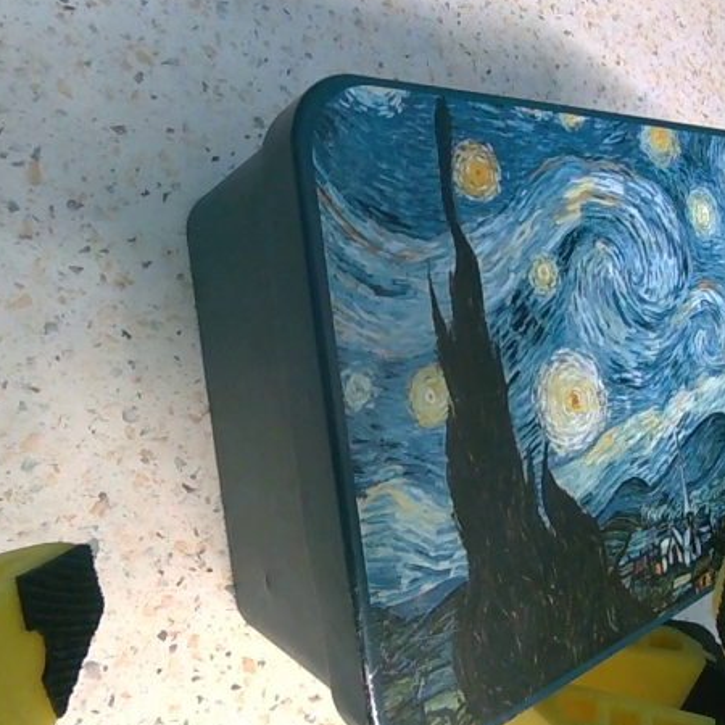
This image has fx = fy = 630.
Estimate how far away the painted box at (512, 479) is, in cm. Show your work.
Actual span ≈ 12.8 cm
Opposite edges: (470, 93), (537, 699)
Apparent span = √((537 - 470)² + (699 - 93)²) = 610 px
Depth = focal length × actual span / apparent span = 630 × 12.8 / 610 = 13.2 cm
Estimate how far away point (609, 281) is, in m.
0.15
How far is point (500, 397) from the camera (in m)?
0.13
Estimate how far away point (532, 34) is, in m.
0.25
